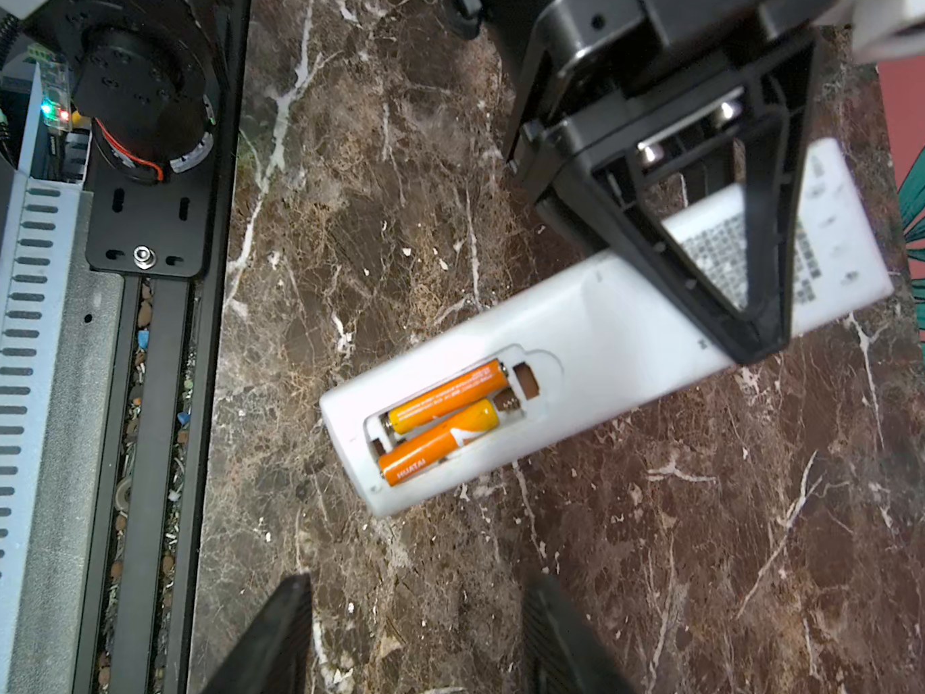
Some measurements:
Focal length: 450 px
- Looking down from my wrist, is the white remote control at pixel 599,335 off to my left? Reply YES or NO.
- NO
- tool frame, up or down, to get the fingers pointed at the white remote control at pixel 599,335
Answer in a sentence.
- To aim directly at the white remote control at pixel 599,335, the end effector must shift, in its own frame, up.
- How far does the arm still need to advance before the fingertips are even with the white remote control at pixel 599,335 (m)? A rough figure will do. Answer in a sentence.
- Projected onto the approach axis, the distance from the fingertips to the white remote control at pixel 599,335 comes to 0.07 m.
